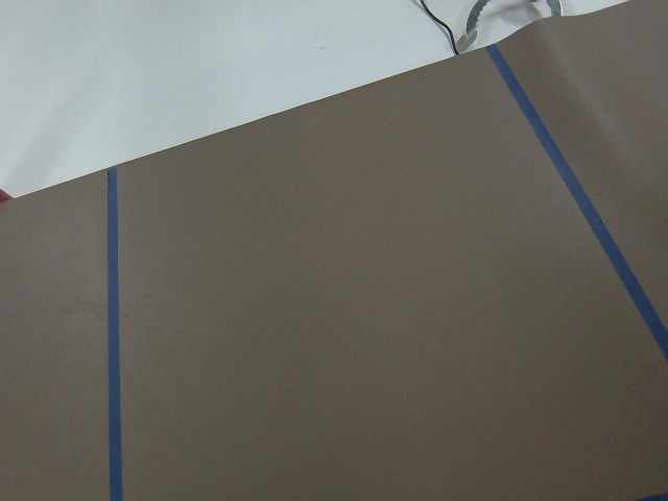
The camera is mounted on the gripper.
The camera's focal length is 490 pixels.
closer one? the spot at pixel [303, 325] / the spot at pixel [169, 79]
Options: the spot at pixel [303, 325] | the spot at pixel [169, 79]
the spot at pixel [303, 325]

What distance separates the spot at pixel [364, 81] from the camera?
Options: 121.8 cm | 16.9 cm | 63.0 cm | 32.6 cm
63.0 cm

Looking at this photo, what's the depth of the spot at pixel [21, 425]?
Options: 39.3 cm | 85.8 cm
39.3 cm

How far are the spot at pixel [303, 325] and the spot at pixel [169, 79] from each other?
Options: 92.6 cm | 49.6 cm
49.6 cm

